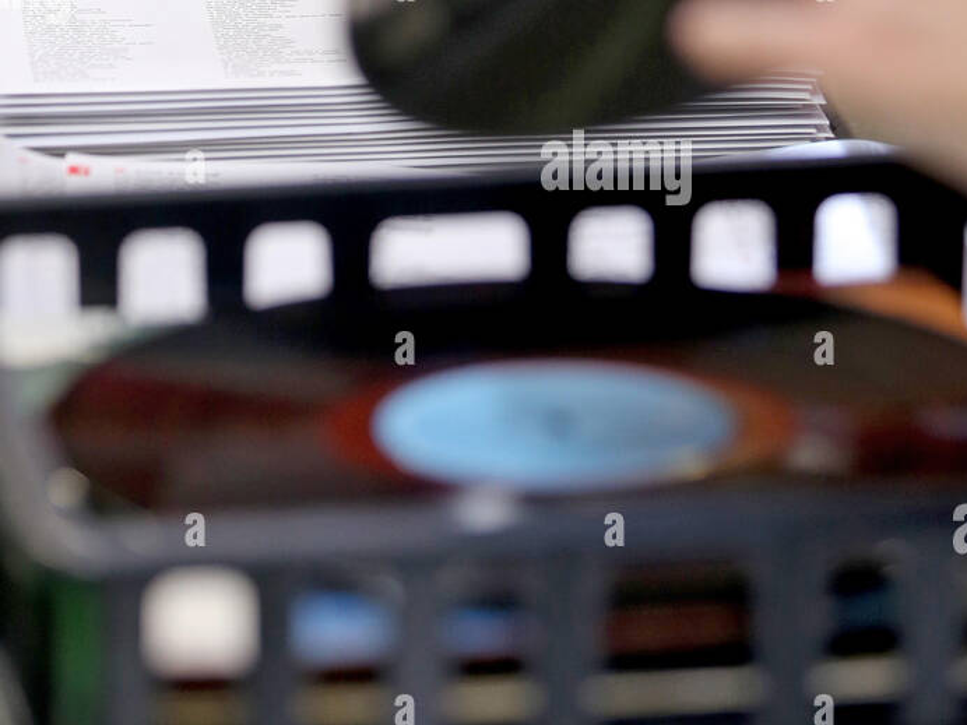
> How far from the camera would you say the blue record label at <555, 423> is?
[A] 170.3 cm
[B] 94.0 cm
B
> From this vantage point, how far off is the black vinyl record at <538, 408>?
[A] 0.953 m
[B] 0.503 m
A
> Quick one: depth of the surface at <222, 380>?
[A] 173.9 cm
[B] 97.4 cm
B
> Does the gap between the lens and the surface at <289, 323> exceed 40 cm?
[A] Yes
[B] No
A
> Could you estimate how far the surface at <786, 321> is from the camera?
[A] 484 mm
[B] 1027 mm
B
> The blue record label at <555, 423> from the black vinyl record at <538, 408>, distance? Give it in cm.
1.4 cm.
